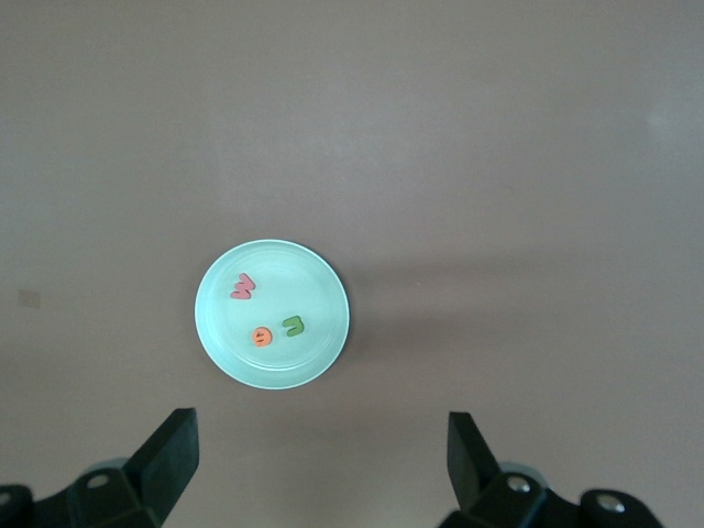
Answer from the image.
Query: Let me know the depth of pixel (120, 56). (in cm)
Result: 52.3 cm
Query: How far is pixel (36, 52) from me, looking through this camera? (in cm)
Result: 52.5 cm
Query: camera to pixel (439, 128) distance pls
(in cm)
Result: 52.6 cm
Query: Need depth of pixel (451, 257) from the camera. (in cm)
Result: 54.9 cm
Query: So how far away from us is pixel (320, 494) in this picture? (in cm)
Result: 60.6 cm
